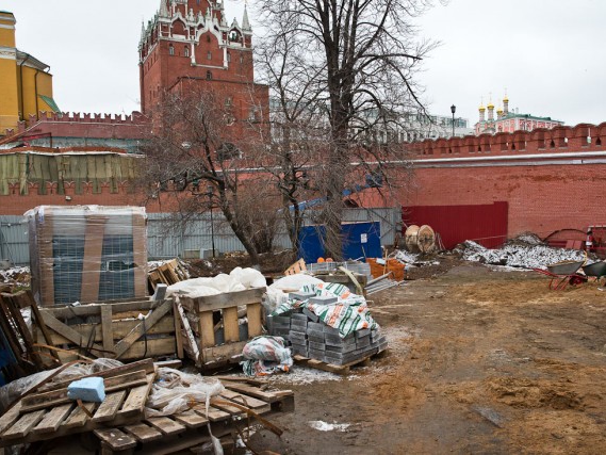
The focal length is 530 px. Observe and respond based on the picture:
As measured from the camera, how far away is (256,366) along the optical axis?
7.49 metres

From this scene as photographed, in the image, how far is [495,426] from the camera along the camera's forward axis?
569 cm

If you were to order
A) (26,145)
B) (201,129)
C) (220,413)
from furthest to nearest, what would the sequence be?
(26,145) > (201,129) > (220,413)

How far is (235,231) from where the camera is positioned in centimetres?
1634

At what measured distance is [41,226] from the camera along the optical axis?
25.4ft

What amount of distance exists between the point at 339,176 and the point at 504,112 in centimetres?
7255

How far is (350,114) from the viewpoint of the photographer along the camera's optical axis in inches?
749

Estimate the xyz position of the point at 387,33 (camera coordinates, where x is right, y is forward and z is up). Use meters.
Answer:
(3.15, 19.80, 7.27)

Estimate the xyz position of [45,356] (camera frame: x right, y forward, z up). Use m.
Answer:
(-3.17, 6.38, -1.59)

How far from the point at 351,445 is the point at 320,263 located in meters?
8.99

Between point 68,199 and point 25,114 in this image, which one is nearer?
point 68,199

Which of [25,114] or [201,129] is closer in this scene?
[201,129]

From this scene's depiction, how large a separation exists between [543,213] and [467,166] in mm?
4093

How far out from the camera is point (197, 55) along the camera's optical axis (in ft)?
181

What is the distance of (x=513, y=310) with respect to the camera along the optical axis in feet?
39.3

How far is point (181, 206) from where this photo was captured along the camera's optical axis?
54.4 ft

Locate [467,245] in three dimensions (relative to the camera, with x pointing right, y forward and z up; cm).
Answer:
(702, 2270, -77)

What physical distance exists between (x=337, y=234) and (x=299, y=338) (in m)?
7.92

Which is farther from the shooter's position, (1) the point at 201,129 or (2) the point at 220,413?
(1) the point at 201,129

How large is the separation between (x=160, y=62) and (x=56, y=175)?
22.1m

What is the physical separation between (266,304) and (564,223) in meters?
16.6

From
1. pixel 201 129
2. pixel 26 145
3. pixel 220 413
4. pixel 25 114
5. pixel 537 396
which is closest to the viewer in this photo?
pixel 220 413

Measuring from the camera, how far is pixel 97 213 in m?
8.11
